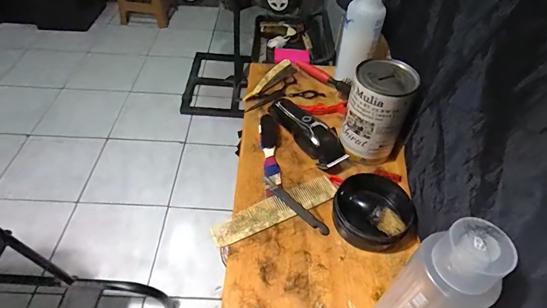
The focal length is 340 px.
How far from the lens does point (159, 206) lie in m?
1.527

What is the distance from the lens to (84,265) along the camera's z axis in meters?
1.300

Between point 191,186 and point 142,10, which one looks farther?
point 142,10

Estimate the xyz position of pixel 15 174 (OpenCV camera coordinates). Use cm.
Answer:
(-120.6, 9.6, 160.5)

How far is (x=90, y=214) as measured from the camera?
1.469 meters

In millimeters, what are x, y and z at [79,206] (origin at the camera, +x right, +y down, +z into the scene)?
(-836, 227, 1476)

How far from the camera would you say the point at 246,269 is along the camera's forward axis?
421 mm

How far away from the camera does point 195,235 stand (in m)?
1.528

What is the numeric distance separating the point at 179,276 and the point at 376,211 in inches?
46.07

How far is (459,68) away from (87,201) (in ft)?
5.065

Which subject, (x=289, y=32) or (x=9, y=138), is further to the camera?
(x=9, y=138)

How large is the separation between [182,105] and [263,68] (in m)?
1.350

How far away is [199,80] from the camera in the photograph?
2.114m

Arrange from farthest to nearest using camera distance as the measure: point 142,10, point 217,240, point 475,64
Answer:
point 142,10
point 217,240
point 475,64

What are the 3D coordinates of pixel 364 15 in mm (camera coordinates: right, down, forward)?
(153, -232, 575)

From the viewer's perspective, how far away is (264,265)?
426mm

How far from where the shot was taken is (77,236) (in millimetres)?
1400

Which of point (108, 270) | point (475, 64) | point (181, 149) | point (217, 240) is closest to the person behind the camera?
point (475, 64)

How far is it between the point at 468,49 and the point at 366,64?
137 millimetres

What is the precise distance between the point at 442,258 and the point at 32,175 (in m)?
1.841

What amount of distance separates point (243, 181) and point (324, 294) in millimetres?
196

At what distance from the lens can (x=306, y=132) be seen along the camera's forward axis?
21.08 inches

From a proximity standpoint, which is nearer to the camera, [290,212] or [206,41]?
[290,212]
